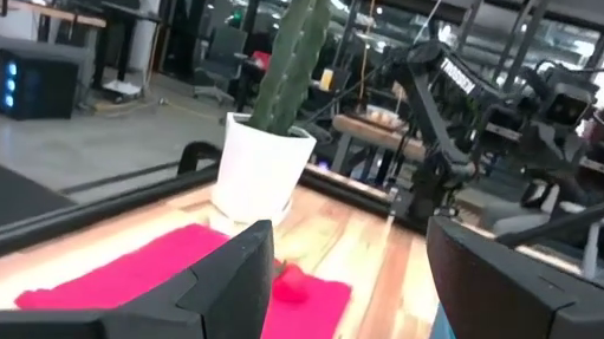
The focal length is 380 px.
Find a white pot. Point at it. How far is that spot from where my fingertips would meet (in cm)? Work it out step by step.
Where the fingertips would meet: at (349, 234), depth ~ 11.0 cm
White pot: at (264, 160), depth ~ 54.2 cm
Ahead = object depth - fingertip depth = 54.2 - 11.0 = 43.2 cm
Right of the fingertips ~ -8.0 cm
Down from the fingertips ~ -3.0 cm
Straight-line distance = sqrt(ahead**2 + right**2 + down**2) = sqrt(43.2**2 + (-8.0)**2 + (-3.0)**2) = 44.0 cm
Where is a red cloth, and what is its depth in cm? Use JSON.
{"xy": [300, 324], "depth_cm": 38.9}
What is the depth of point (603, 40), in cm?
430.5
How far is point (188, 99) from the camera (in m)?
5.000
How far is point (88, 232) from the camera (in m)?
0.429
